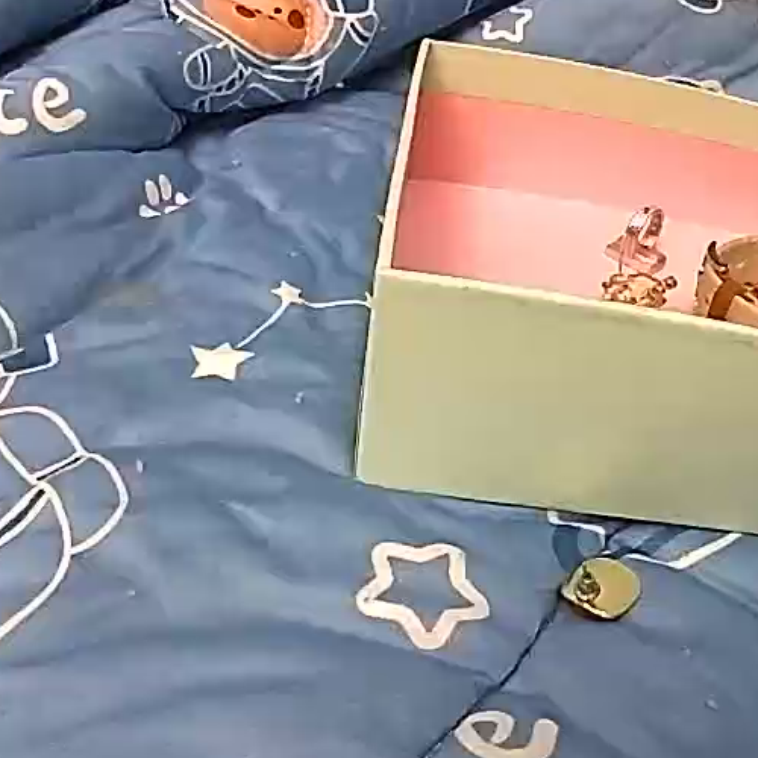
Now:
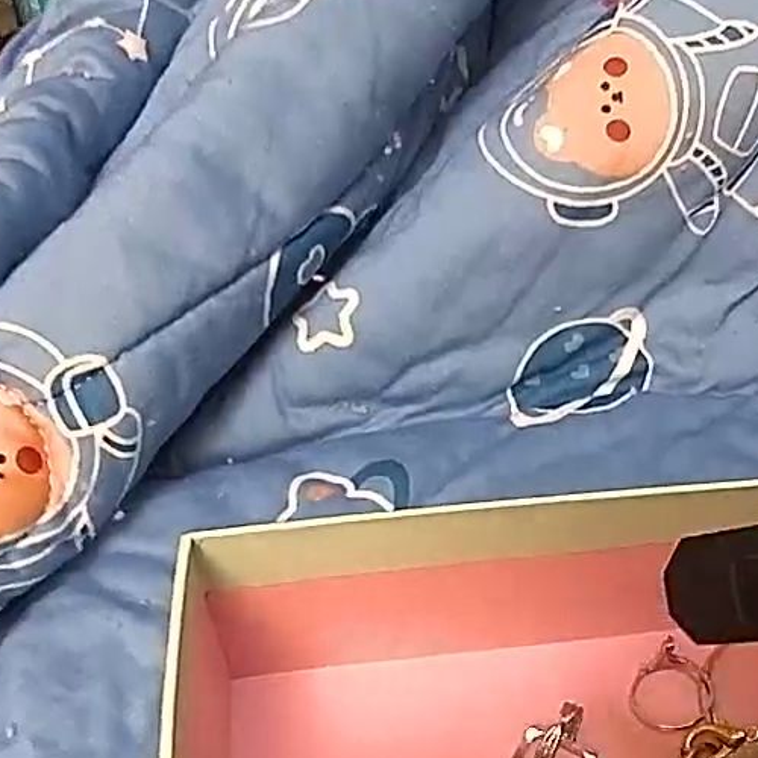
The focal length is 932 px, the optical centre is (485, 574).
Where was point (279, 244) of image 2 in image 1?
out of view
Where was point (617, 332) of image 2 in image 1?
hidden
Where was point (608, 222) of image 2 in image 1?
[713, 12]
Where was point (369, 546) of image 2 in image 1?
[542, 81]
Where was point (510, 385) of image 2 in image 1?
hidden
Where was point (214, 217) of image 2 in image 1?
out of view
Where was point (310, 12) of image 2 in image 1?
out of view
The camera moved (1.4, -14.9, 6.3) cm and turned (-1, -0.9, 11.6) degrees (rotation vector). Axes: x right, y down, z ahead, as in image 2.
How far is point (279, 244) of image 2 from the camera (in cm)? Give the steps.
Same point in image 1: out of view, so can't triangulate
Depth by eye ≈ 23.1 cm
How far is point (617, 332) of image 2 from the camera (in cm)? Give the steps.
Same point in image 1: hidden, so can't triangulate
Depth by eye ≈ 28.5 cm
